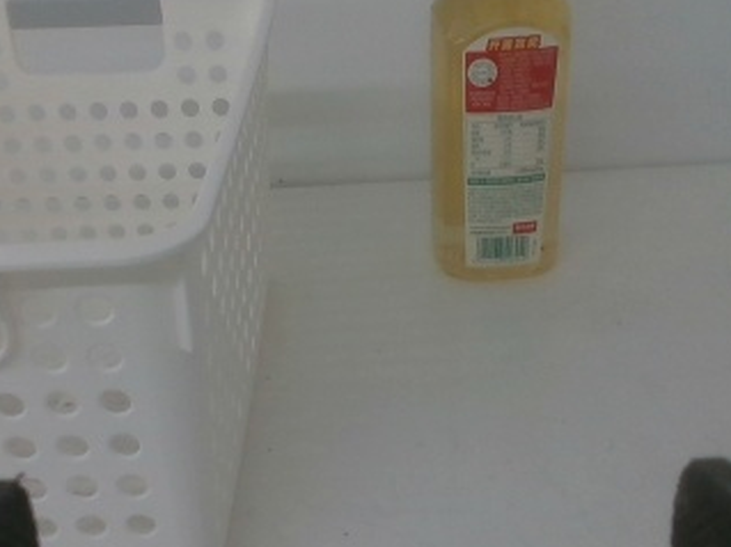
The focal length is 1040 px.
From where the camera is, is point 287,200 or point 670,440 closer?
point 670,440

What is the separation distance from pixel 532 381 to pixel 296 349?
110 millimetres

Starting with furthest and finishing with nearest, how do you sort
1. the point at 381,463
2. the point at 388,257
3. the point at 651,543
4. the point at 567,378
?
the point at 388,257
the point at 567,378
the point at 381,463
the point at 651,543

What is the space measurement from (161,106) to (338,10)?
0.15 meters

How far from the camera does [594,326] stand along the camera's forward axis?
497 mm

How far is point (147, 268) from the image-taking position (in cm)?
26.0

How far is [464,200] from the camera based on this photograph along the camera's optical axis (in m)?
0.50

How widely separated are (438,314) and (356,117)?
0.17m

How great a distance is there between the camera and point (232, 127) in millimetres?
326

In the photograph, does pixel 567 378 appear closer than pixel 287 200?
Yes

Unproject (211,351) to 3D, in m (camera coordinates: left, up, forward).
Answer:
(0.046, -0.023, 0.310)

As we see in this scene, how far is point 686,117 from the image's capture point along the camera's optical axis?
2.111 ft

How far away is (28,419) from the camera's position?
28.5cm

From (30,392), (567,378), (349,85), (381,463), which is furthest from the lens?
(349,85)

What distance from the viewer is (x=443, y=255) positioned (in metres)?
0.53

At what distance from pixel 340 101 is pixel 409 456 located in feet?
0.93

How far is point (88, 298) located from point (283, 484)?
0.521ft

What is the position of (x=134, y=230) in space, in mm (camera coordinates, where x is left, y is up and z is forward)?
(119, 22, 531)

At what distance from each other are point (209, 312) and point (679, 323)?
0.908ft

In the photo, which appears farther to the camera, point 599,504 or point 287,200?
point 287,200

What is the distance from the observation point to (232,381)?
1.214ft

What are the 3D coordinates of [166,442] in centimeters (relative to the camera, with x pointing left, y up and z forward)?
(5.7, -4.9, 29.6)

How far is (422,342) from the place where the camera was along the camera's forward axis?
488 millimetres
